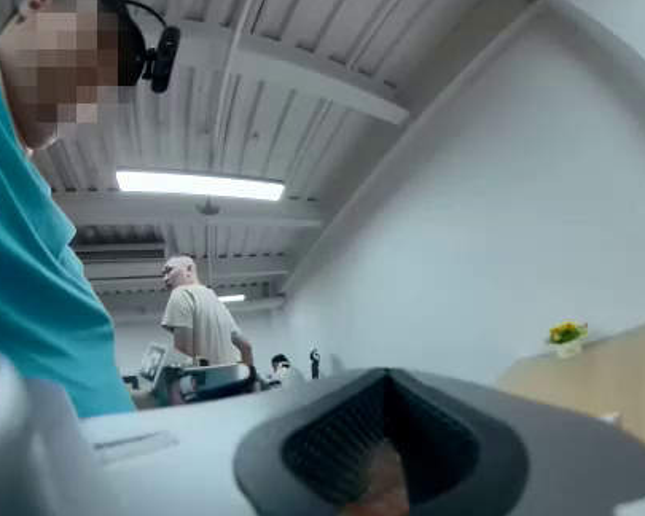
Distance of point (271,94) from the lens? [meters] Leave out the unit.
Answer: 1.511
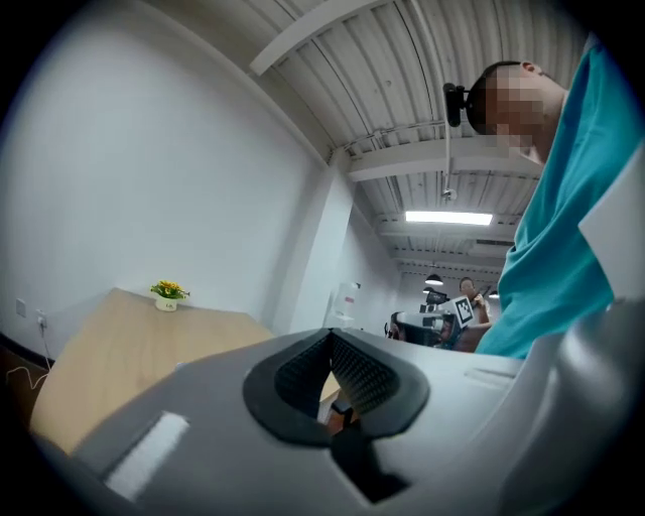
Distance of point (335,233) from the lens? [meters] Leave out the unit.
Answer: 1.617
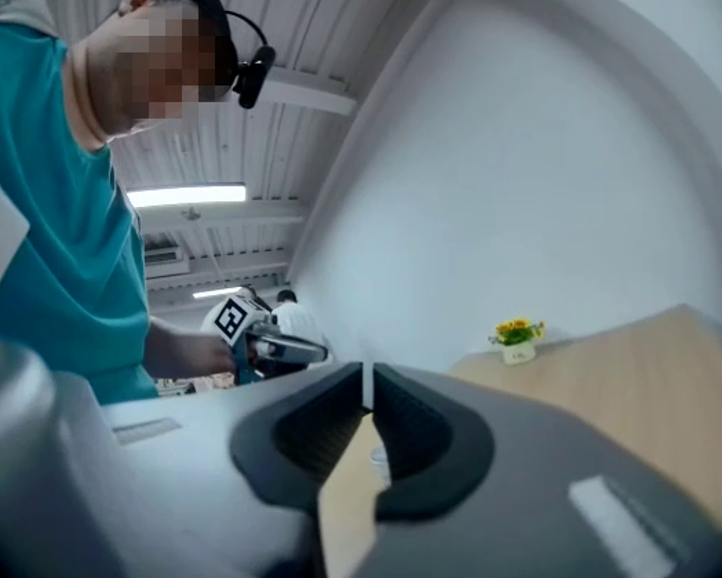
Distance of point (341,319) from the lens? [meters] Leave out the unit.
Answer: 2.219
